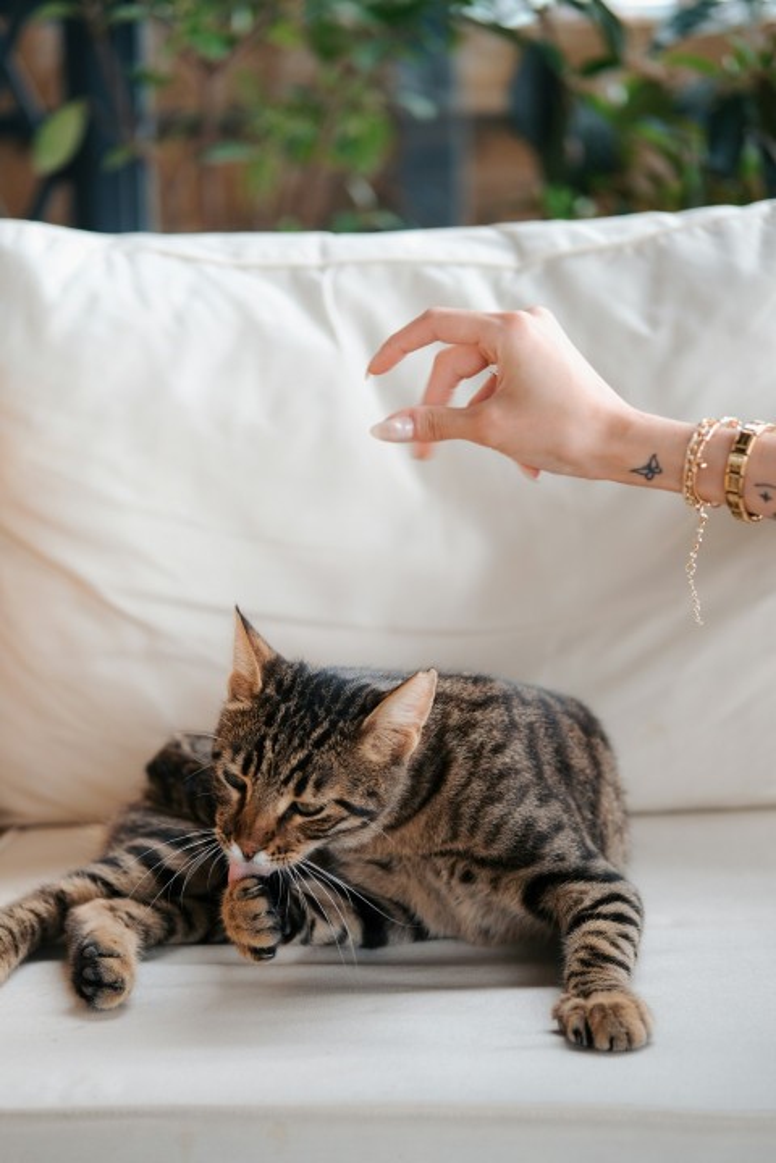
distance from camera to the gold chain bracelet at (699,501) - 1.29 m
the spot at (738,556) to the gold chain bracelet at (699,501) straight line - 0.09 m
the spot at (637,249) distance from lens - 1.41 m
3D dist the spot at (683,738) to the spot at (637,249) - 0.34 m
